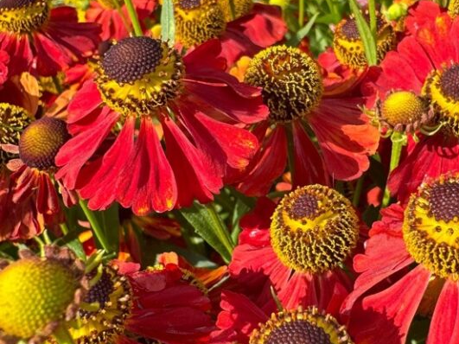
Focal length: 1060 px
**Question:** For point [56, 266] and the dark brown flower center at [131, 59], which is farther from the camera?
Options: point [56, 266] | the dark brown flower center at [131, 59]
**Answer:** the dark brown flower center at [131, 59]

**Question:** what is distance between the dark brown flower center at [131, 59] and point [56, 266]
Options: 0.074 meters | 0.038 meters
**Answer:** 0.074 meters

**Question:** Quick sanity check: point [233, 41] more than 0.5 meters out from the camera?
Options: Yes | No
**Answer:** No

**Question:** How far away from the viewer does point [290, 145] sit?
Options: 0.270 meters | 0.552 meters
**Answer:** 0.270 meters

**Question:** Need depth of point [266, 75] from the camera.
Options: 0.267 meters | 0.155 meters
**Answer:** 0.267 meters

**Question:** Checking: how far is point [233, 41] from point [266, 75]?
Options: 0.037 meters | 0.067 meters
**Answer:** 0.067 meters

